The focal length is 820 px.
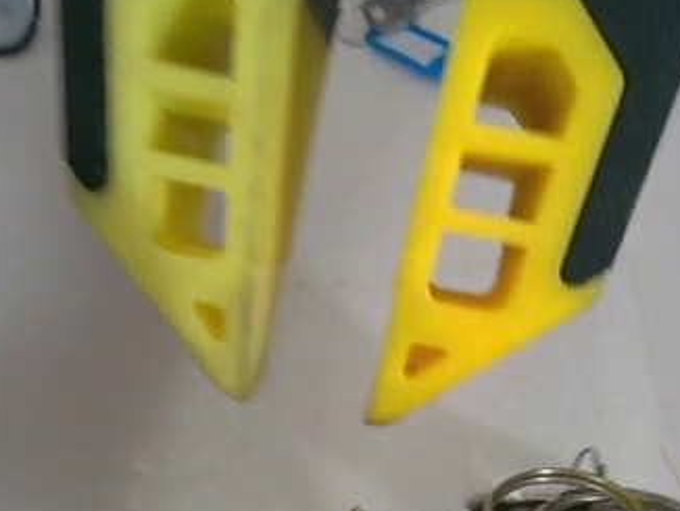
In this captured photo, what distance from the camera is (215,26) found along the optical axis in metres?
0.108

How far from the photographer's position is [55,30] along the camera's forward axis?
400mm

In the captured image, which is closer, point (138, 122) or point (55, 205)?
point (138, 122)

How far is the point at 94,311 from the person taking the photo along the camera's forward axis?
0.317m

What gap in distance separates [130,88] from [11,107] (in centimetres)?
31.0

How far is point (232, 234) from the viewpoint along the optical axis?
107 mm

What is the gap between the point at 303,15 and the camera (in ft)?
0.371

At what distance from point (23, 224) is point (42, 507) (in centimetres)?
12.3

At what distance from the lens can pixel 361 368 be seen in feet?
0.923

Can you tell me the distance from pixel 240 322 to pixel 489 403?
171mm

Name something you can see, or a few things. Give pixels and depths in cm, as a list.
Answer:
- blue tag (405, 34): 35.1 cm

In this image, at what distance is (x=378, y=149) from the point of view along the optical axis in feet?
1.068

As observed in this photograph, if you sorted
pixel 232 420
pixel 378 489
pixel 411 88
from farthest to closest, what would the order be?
pixel 411 88 > pixel 232 420 > pixel 378 489

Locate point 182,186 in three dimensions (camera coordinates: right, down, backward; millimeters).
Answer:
(-21, -9, -110)

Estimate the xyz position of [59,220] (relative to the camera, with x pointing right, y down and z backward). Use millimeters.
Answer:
(-116, -14, -343)

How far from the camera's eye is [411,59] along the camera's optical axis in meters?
0.338

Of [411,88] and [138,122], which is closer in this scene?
[138,122]

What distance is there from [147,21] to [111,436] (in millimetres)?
220
